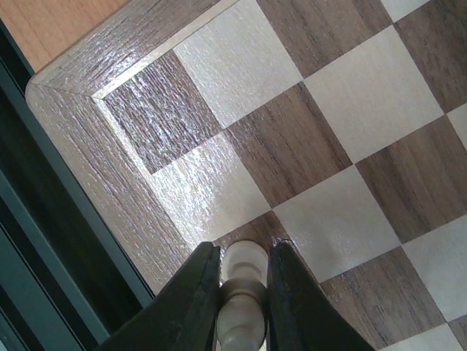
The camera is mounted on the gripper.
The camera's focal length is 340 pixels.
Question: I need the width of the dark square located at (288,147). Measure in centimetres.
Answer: Roughly 2.9 centimetres

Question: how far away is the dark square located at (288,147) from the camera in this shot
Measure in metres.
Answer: Roughly 0.108 metres

